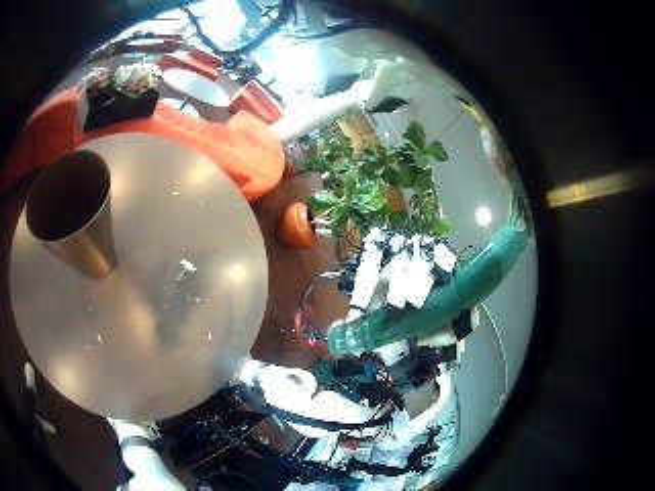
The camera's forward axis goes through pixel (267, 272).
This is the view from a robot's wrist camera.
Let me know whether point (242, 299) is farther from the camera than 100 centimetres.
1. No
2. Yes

1

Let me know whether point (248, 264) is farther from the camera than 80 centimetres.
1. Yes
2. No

2

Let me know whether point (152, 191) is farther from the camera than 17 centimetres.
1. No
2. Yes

2

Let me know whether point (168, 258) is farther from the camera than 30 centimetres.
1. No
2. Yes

2

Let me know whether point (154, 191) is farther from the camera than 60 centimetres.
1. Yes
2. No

2

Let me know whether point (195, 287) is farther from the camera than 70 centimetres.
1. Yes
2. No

2

